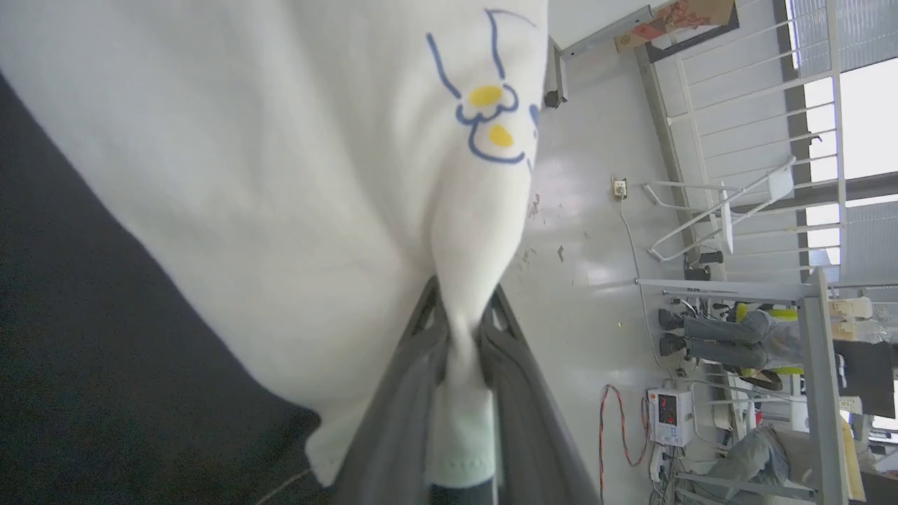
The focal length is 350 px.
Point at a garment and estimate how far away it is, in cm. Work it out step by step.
Pixel: (755, 342)
Endpoints: (742, 320), (742, 367)
Span in the image = 367 - 320 = 47 px
Actual span ≈ 29.4 cm
Distance = focal length * actual span / span in the image = 350 * 29.4 / 47 = 218.9 cm
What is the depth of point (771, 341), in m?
2.082
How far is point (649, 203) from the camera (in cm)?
232.4
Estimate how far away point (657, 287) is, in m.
2.194
